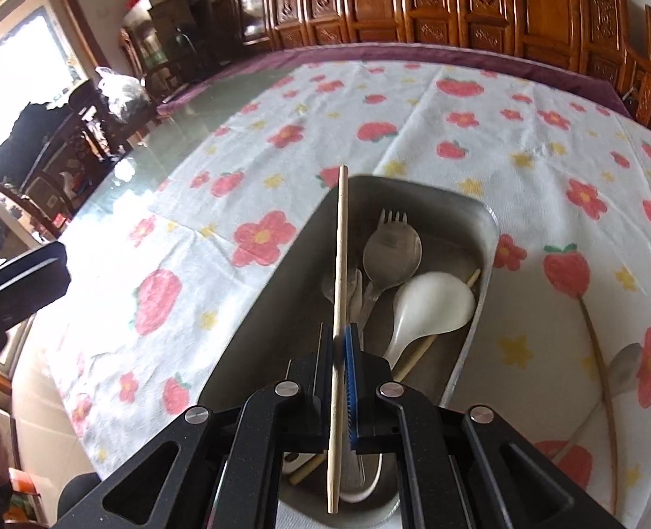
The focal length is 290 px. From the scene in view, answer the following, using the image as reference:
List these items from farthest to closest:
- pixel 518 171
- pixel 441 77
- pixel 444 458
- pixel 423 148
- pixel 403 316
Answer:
pixel 441 77 → pixel 423 148 → pixel 518 171 → pixel 403 316 → pixel 444 458

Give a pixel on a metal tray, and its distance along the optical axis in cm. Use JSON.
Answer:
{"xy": [265, 292], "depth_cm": 17.2}

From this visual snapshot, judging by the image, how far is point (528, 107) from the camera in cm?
30.1

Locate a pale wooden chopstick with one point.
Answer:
(340, 249)

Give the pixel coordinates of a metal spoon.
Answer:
(623, 363)

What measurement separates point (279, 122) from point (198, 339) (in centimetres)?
33.7

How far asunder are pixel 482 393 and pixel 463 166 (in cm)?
21.9

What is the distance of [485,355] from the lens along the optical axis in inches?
6.43

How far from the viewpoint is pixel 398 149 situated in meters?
0.298

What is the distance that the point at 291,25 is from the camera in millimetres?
1057

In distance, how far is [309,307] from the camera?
21.6cm

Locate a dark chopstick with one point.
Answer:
[597, 343]

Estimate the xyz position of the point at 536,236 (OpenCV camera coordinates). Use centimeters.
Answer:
(17.9, -2.4, 19.7)

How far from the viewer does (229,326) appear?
0.227 metres

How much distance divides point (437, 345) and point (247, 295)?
0.516 ft

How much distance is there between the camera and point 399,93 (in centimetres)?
38.1

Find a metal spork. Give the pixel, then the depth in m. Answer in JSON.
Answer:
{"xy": [391, 248], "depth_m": 0.204}

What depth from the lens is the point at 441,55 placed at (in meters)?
0.723

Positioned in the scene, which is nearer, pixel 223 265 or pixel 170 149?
pixel 223 265

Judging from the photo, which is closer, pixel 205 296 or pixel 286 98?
pixel 205 296

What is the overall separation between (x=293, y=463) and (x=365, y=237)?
171 millimetres

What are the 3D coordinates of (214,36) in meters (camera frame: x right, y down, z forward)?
(-0.709, -1.403, 1.274)

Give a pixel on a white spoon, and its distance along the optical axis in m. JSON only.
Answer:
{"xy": [434, 307], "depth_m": 0.162}
